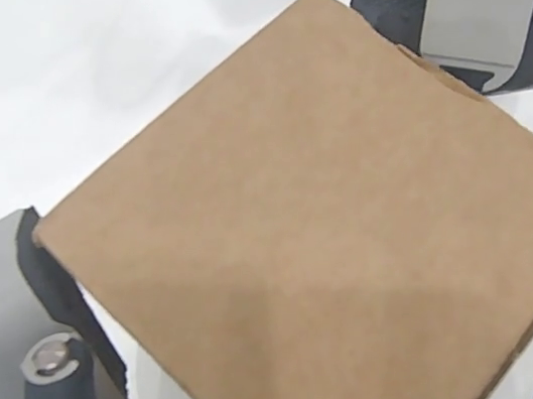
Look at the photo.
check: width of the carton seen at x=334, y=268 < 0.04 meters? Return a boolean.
False

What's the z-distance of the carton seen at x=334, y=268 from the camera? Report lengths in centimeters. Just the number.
8.5

